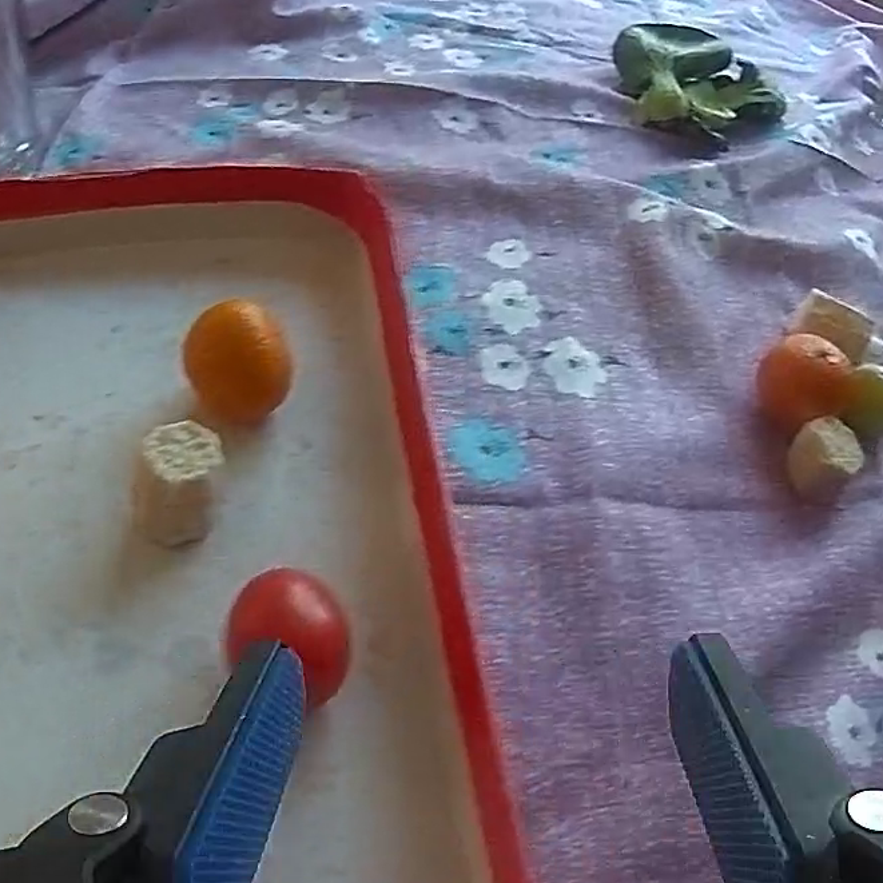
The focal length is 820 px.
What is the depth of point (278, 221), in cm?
29.4
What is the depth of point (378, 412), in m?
0.254
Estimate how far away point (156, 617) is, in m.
0.197
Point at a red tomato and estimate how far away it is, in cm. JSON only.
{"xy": [285, 605], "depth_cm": 17.8}
